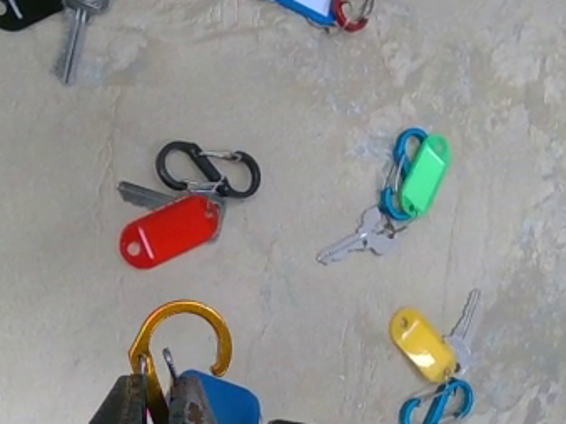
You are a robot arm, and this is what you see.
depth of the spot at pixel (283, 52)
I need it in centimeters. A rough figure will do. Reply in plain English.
Roughly 33 centimeters.
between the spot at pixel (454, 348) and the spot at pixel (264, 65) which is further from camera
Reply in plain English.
Looks like the spot at pixel (454, 348).
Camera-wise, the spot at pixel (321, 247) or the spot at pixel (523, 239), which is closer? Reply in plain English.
The spot at pixel (321, 247) is closer.
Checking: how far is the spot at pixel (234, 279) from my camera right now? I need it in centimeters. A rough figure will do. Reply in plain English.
Maybe 31 centimeters.
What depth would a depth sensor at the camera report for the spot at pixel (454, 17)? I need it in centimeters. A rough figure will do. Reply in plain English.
I'd estimate 39 centimeters.
